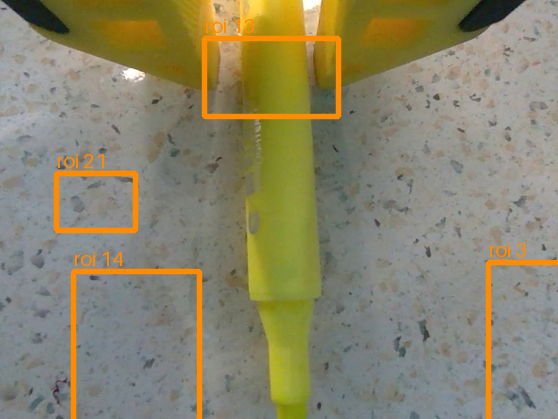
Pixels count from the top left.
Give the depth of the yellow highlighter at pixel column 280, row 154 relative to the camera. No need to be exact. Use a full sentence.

As far as I can tell, the yellow highlighter at pixel column 280, row 154 is 0.07 metres from the camera.

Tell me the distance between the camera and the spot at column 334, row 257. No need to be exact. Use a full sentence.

The spot at column 334, row 257 lies at roughly 0.09 metres from the camera.

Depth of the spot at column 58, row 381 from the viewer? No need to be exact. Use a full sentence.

Measured from the camera, the spot at column 58, row 381 is 0.08 metres away.

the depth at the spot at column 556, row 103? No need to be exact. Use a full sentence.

The scene depth at the spot at column 556, row 103 is 0.10 metres.

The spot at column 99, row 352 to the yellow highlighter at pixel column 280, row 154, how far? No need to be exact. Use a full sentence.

The straight-line distance between the spot at column 99, row 352 and the yellow highlighter at pixel column 280, row 154 is 0.06 metres.

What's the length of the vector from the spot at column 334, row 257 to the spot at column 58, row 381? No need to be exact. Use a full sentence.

The spot at column 334, row 257 and the spot at column 58, row 381 sit about 0.07 metres from each other.

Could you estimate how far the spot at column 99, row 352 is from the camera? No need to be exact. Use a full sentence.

The spot at column 99, row 352 is at a depth of 0.08 metres.

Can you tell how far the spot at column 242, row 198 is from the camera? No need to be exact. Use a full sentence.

The spot at column 242, row 198 is at a depth of 0.09 metres.

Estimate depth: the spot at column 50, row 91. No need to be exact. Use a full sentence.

From the lens, the spot at column 50, row 91 is about 0.09 metres away.

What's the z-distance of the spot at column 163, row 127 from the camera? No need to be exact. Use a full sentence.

From the viewpoint of this photo, the spot at column 163, row 127 is 0.09 metres away.

